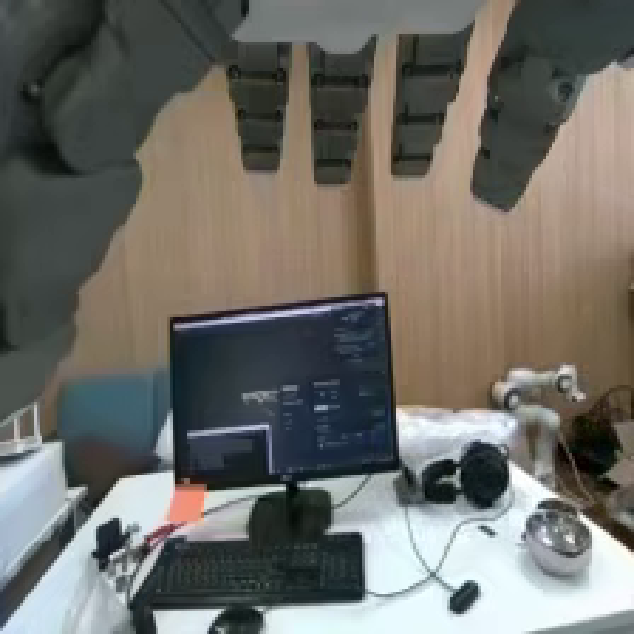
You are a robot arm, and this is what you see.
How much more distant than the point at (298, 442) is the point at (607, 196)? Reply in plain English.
It's 1.92 meters deeper.
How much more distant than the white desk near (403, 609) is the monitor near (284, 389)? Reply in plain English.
It's 0.27 meters deeper.
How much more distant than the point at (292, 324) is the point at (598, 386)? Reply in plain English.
It's 1.96 meters deeper.
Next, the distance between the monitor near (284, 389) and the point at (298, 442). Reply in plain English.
About 0.10 meters apart.
